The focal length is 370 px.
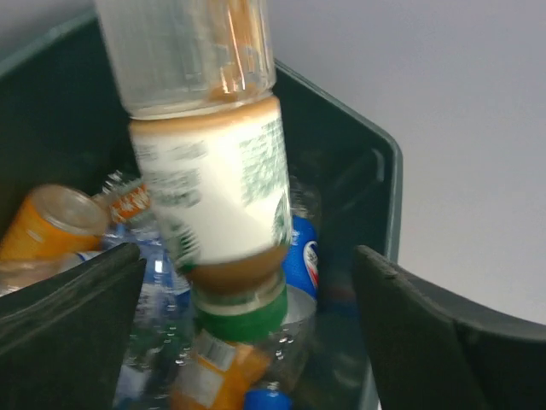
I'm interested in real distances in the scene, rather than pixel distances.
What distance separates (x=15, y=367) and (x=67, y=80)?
0.240 metres

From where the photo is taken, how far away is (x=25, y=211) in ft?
0.850

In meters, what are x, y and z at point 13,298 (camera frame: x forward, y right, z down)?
(0.085, -0.063, 0.023)

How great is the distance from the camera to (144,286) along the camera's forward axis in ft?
0.783

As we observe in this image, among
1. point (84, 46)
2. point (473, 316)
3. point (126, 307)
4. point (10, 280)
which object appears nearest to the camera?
point (473, 316)

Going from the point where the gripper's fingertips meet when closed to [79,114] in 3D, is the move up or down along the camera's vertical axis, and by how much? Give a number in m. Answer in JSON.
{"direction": "up", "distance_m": 0.090}

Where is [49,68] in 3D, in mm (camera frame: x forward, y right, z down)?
(232, -144, -88)

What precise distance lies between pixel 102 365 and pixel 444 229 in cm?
45.7

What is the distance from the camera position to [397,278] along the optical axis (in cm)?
10.5

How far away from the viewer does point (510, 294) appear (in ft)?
1.729

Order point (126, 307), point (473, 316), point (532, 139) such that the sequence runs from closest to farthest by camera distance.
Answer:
point (473, 316), point (126, 307), point (532, 139)

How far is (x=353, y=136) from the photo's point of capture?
33.8 cm

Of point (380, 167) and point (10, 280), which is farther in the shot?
point (380, 167)

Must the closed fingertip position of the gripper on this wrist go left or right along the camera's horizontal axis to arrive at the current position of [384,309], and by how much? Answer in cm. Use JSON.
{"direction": "right", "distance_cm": 4.4}

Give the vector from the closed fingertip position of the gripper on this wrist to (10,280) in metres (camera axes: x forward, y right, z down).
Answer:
(0.062, -0.145, 0.026)

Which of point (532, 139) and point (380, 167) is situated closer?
point (380, 167)

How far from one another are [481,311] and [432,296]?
0.011 meters

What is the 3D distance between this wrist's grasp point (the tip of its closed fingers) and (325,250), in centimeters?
19.8

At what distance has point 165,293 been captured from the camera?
24.3 cm

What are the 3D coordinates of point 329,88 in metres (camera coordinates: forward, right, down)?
(0.381, 0.058, -0.119)

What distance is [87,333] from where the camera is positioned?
98 mm

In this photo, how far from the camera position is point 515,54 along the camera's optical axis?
1.016ft

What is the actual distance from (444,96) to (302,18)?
15.1cm

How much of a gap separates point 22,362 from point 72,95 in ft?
0.804

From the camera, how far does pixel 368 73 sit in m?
0.359

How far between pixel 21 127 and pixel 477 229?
0.479 m

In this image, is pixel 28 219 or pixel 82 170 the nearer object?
pixel 28 219
